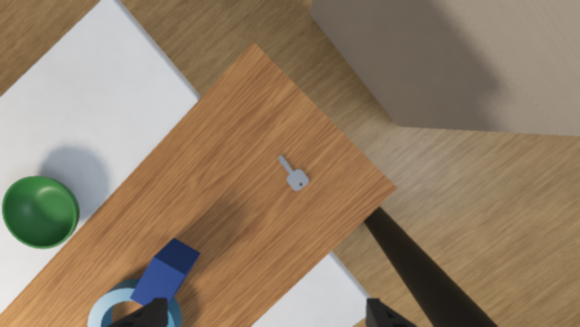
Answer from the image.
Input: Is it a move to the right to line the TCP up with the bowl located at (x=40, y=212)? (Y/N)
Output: N
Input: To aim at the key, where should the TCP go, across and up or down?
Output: right: 1.3 centimeters and up: 0.7 centimeters
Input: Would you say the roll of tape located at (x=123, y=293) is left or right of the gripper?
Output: left
